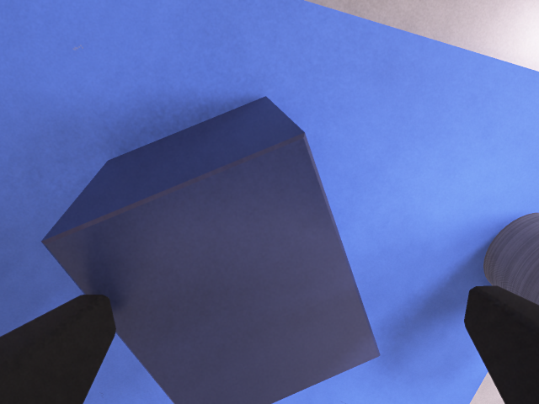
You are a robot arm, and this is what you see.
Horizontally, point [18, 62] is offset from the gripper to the left.
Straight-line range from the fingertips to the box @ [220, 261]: two centimetres.
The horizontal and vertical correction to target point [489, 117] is nine centimetres right and three centimetres up.
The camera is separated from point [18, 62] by eleven centimetres.
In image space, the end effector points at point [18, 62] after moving up.
